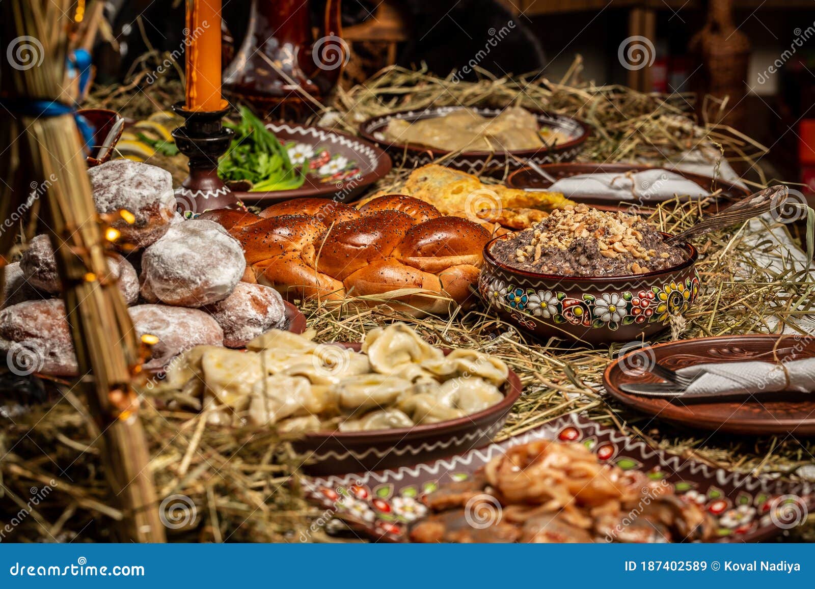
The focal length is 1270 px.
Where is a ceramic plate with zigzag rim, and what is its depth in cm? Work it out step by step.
Location: (477, 157)
Endpoints: (359, 134), (582, 145)
Size in pixels = sqrt((582 - 359)**2 + (145 - 134)**2) = 223 px
Actual size ~ 25.2 cm
Distance = focal length * actual size / size in pixels = 1270 * 25.2 / 223 = 143.5 cm
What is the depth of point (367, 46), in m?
1.82
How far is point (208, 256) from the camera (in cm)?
95.5
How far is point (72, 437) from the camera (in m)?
0.84
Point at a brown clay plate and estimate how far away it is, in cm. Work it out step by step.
Location: (612, 203)
Endpoints: (509, 177), (749, 191)
Size in pixels = sqrt((749 - 509)**2 + (191 - 177)**2) = 240 px
Actual size ~ 25.6 cm
Distance = focal length * actual size / size in pixels = 1270 * 25.6 / 240 = 135.5 cm
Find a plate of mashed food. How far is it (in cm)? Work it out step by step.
Location: (477, 137)
Endpoints: (359, 134), (586, 138)
Size in pixels = sqrt((586 - 359)**2 + (138 - 134)**2) = 227 px
Actual size ~ 26.1 cm
Distance = focal length * actual size / size in pixels = 1270 * 26.1 / 227 = 146.0 cm
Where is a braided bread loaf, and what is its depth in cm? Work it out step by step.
Location: (360, 248)
Endpoints: (201, 217), (480, 260)
Size in pixels = sqrt((480 - 201)**2 + (260 - 217)**2) = 282 px
Actual size ~ 24.7 cm
Distance = focal length * actual size / size in pixels = 1270 * 24.7 / 282 = 111.2 cm
